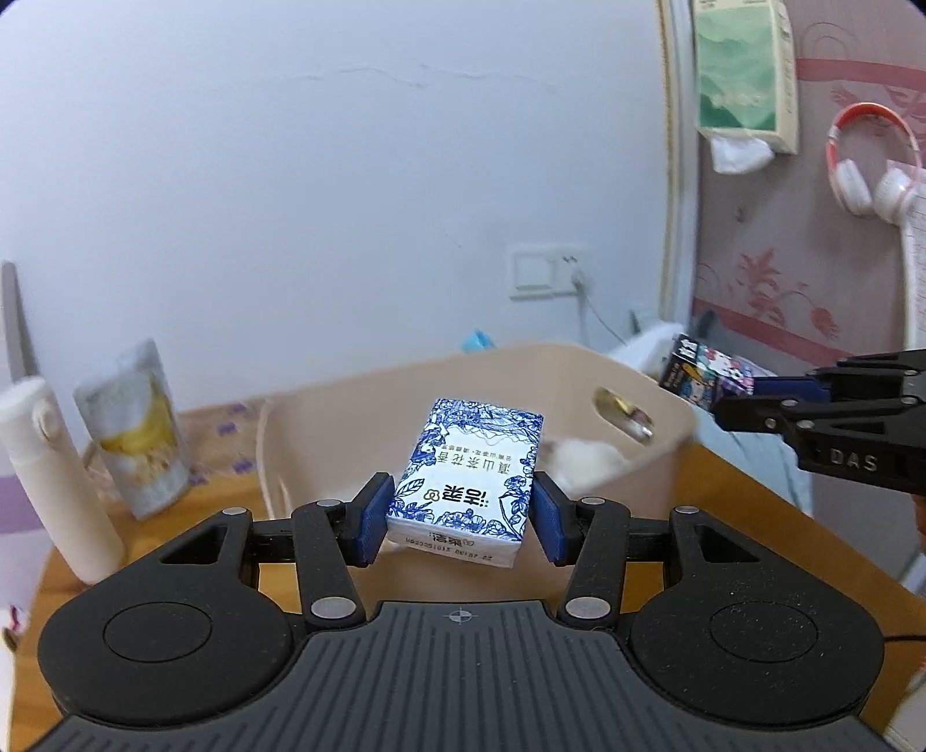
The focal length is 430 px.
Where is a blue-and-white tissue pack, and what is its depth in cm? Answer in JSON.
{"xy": [466, 480], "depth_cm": 13.8}
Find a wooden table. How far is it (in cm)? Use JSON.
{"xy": [753, 521], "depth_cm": 31.9}
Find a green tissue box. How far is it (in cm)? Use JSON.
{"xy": [741, 70], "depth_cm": 45.3}
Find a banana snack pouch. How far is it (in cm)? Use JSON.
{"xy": [136, 428], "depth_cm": 33.1}
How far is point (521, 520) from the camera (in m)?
0.127
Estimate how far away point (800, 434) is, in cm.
13.0
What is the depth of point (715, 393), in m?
0.198
